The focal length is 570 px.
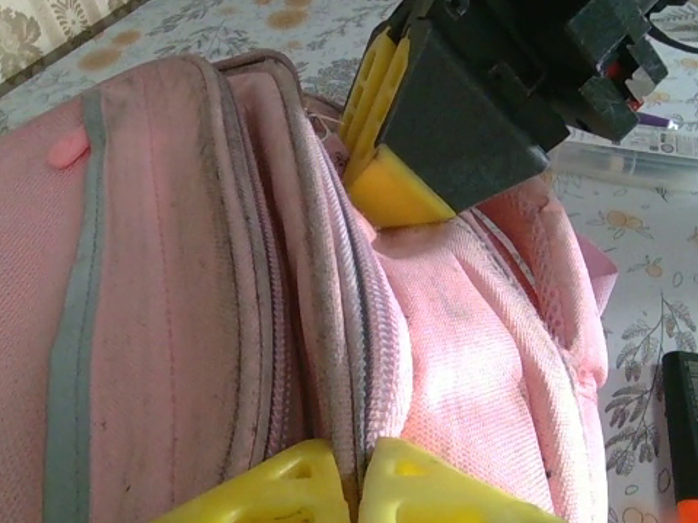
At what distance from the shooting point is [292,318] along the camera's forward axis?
0.375 feet

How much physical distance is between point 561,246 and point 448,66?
6.9 cm

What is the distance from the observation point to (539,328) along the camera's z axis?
137mm

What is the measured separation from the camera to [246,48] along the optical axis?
51.8 cm

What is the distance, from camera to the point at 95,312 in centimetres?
15.4

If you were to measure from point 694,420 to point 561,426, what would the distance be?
168mm

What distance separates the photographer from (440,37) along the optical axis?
164mm

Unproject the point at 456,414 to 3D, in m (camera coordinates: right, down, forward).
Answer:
(0.020, 0.029, 0.106)

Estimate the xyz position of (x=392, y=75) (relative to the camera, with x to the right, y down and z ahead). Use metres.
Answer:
(0.014, -0.059, 0.180)

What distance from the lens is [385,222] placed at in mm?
193

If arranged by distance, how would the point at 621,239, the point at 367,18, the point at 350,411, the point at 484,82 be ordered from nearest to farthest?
the point at 350,411, the point at 484,82, the point at 621,239, the point at 367,18

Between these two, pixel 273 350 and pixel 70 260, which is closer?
pixel 273 350

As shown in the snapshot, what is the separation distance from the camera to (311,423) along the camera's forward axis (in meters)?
0.101

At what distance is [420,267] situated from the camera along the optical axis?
0.431 ft

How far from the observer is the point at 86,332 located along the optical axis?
0.152m

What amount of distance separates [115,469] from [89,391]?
2.5 centimetres

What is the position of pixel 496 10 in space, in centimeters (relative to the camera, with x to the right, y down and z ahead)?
(4.3, -7.2, 16.4)

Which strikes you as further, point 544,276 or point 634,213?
point 634,213

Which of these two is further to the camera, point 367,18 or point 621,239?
point 367,18

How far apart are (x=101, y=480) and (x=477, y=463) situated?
0.083 m

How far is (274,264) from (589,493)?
0.080 m

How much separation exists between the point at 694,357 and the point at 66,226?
10.79 inches

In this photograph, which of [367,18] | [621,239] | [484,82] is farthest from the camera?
[367,18]
